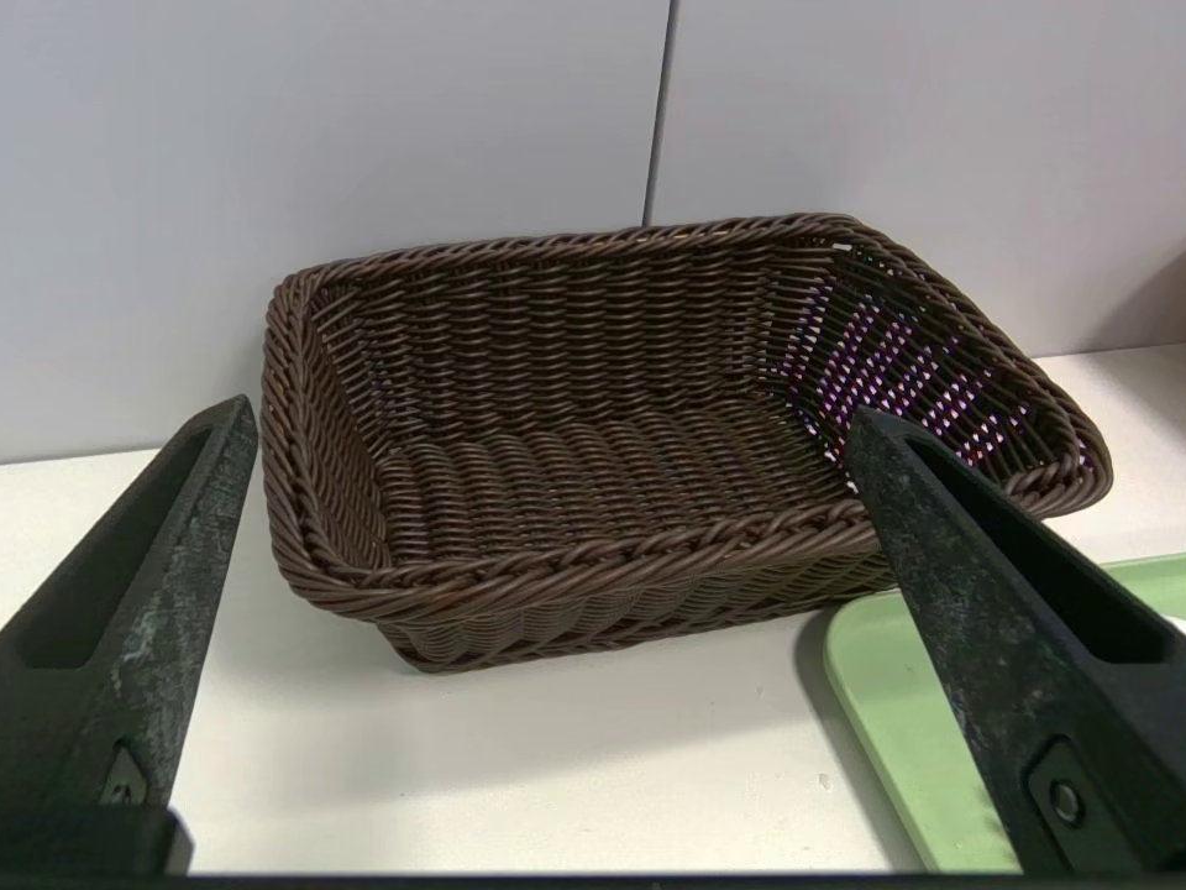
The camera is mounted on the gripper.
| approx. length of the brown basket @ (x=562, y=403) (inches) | 12 |
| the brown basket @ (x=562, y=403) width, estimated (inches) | 7 |
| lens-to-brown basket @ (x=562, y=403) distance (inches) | 17 |
